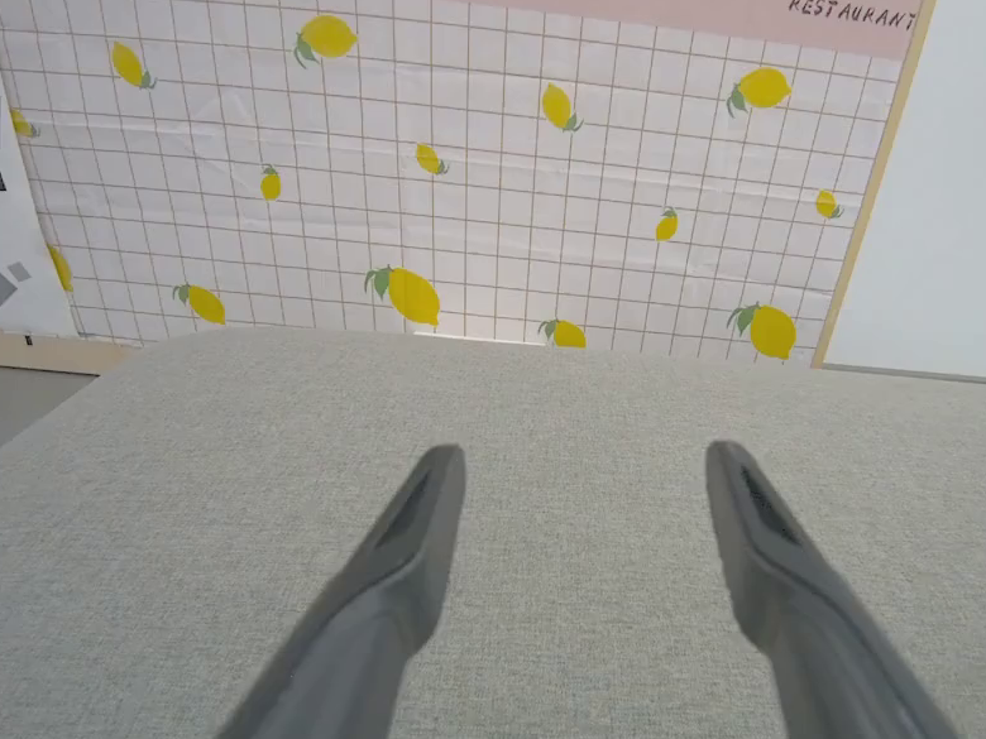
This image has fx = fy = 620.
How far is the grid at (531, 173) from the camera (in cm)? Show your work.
Actual span: about 125.5 cm
Endpoints: (27, 159), (865, 183)
Apparent span = sqrt((865 - 27)^2 + (183 - 159)^2) = 838 px
Distance = focal length * actual span / apparent span = 620 * 125.5 / 838 = 92.9 cm
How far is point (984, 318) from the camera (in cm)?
117.1
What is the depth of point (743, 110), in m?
0.868
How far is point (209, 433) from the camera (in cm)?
36.7
